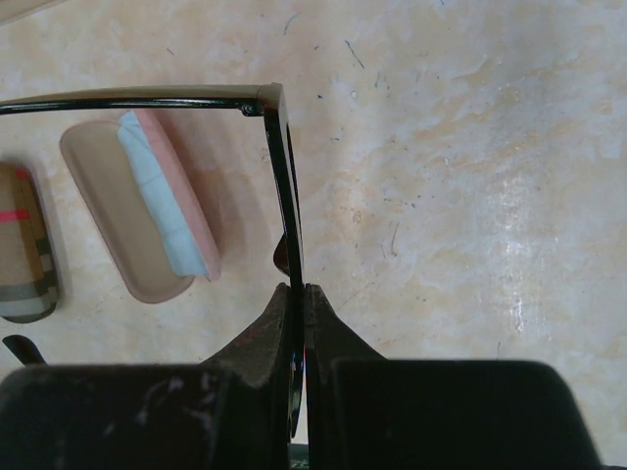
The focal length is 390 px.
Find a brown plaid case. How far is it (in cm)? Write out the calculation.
Position in the image: (29, 286)
Edges: (28, 174), (28, 321)
Span in the image = 321 − 174 = 147 px
Real span ≈ 14.3 cm
Distance = focal length × real span / span in the image = 390 × 14.3 / 147 = 37.9 cm
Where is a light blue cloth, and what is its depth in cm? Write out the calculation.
Position in the image: (186, 259)
Edges: (124, 115), (192, 274)
Span in the image = √((192 − 124)² + (274 − 115)²) = 173 px
Real span ≈ 13.9 cm
Distance = focal length × real span / span in the image = 390 × 13.9 / 173 = 31.3 cm
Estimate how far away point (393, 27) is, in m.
0.27
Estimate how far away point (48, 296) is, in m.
0.37
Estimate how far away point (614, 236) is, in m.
0.26
